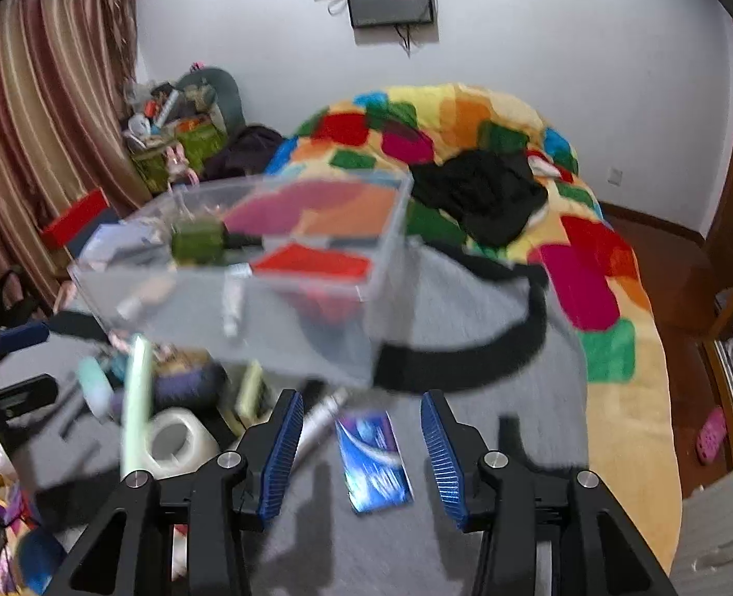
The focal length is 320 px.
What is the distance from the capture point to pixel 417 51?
4.082ft

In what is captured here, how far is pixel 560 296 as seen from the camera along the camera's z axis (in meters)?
0.39

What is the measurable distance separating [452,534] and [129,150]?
2.30 m

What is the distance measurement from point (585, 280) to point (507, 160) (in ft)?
1.28

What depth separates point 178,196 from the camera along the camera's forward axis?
300mm

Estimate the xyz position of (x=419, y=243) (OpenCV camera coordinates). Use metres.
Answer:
(0.047, -0.049, 0.278)

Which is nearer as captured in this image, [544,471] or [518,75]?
[544,471]

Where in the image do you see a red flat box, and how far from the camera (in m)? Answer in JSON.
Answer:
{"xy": [314, 267], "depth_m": 0.236}

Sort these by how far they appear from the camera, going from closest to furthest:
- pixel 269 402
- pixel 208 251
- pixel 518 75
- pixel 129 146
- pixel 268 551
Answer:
pixel 268 551 < pixel 269 402 < pixel 208 251 < pixel 518 75 < pixel 129 146

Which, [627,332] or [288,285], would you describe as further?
[627,332]

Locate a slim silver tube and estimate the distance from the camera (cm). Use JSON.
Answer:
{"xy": [321, 422], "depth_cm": 15.3}

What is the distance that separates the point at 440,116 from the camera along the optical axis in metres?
0.74

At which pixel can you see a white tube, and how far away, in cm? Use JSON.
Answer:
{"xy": [231, 298], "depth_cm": 15.4}

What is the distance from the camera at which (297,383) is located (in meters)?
0.18

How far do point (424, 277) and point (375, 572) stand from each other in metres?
0.20

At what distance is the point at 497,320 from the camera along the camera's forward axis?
0.21 m

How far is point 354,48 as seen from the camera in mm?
1297

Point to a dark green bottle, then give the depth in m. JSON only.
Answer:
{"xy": [200, 243], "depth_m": 0.280}

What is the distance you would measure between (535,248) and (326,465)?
0.47 metres

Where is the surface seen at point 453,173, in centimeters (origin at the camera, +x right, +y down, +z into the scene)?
(17.9, -25.9, 61.1)

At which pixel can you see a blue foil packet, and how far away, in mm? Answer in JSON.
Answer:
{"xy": [373, 461], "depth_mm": 135}

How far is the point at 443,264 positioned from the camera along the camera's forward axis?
251 millimetres
